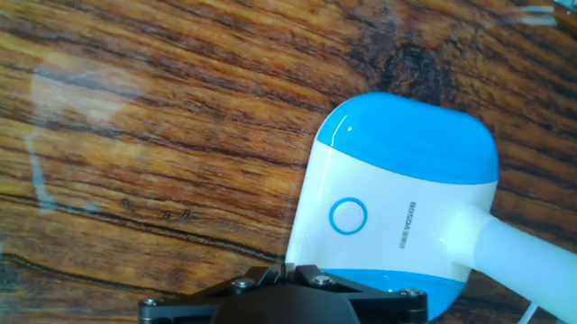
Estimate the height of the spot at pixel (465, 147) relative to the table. 1.1in
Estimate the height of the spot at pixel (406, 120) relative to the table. 1.0in
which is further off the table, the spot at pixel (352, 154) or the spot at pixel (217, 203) the spot at pixel (352, 154)
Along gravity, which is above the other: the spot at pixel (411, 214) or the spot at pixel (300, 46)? the spot at pixel (411, 214)
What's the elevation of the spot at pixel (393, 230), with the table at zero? 1.4in
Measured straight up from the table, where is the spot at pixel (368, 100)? 0.7in
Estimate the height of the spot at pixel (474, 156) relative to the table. 1.1in
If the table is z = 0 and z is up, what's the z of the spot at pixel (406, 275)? 1.4in
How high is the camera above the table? 10.5in
